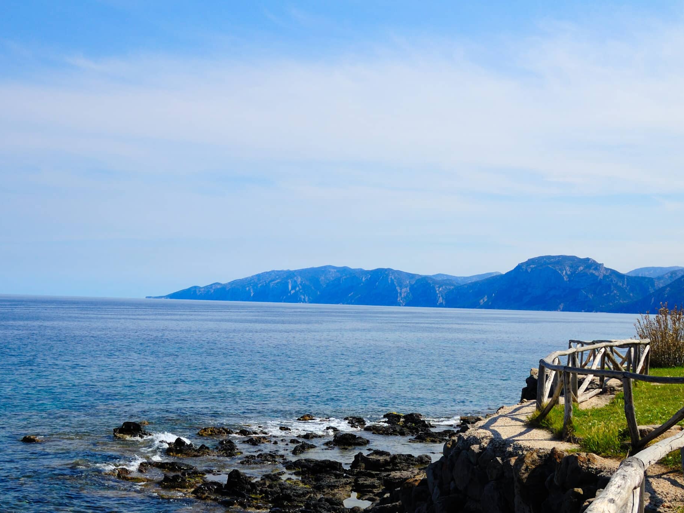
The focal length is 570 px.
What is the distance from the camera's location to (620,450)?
10504 millimetres

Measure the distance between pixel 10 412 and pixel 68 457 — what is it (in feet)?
36.2

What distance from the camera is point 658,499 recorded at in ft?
27.5

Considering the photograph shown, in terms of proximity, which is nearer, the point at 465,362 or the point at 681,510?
the point at 681,510

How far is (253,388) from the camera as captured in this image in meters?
43.3

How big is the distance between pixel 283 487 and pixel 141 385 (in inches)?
1030

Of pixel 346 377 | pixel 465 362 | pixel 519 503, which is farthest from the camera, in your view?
pixel 465 362

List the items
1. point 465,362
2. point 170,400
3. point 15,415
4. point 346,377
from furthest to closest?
point 465,362 → point 346,377 → point 170,400 → point 15,415

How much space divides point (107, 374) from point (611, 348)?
41483 millimetres

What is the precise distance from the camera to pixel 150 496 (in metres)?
20.2

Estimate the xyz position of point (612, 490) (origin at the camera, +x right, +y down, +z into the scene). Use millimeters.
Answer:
(2002, 1736, 4256)

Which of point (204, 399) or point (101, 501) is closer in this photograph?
point (101, 501)

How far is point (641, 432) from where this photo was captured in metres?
10.9

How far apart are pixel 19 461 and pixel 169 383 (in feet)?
69.2

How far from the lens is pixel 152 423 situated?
31.0m

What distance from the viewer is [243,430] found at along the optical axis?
30.1 meters

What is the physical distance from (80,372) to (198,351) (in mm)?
20871

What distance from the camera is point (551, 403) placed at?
43.6ft

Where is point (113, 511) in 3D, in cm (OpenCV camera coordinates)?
(-757, 844, 1868)

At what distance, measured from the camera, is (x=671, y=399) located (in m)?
15.5

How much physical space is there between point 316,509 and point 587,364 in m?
10.5

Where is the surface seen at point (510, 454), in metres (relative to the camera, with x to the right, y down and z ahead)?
(3.49, 4.11, 11.85)

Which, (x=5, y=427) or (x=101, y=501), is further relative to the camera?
(x=5, y=427)
